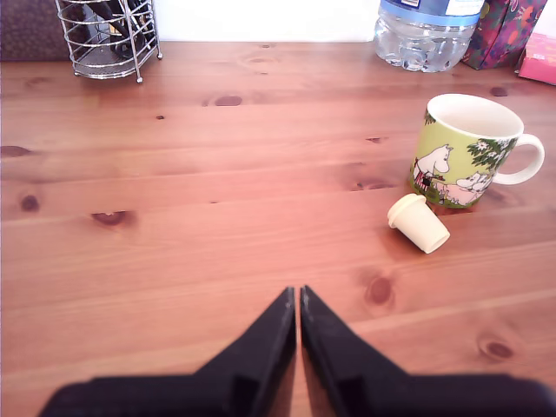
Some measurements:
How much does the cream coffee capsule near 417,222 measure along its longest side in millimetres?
49
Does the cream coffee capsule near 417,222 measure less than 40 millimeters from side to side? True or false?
True.
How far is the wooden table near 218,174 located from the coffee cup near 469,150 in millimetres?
226
